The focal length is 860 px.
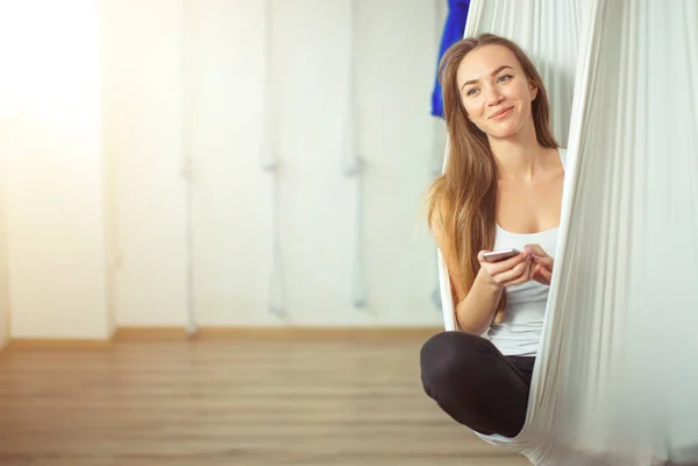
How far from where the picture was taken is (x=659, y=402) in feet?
4.74

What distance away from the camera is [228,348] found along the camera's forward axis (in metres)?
3.29

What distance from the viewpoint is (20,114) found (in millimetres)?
3186

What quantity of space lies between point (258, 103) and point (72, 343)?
1.16m

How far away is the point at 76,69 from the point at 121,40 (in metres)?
0.24

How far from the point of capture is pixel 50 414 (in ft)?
8.32

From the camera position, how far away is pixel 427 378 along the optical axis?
1493 mm

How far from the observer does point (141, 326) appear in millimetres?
3438

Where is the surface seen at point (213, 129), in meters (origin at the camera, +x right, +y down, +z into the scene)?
(-0.53, -0.40, 3.36)

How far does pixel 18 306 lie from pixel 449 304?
2164 mm

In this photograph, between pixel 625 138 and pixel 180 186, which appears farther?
pixel 180 186

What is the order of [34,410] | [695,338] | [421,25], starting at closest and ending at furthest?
[695,338], [34,410], [421,25]

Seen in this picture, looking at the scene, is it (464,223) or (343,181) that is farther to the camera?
(343,181)

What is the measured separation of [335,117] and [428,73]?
1.30ft

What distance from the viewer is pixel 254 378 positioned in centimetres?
290

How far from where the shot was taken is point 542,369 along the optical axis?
1430 millimetres

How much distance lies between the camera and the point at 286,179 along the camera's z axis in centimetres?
338

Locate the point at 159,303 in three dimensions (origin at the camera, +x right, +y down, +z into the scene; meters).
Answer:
(-0.75, 0.28, 3.43)

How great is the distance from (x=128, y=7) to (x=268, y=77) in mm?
594

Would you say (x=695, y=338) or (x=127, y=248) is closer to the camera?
(x=695, y=338)

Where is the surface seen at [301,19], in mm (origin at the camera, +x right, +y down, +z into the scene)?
(-181, -821, 3312)

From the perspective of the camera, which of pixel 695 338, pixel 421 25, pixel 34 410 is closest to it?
pixel 695 338

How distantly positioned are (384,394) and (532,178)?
1.20 m
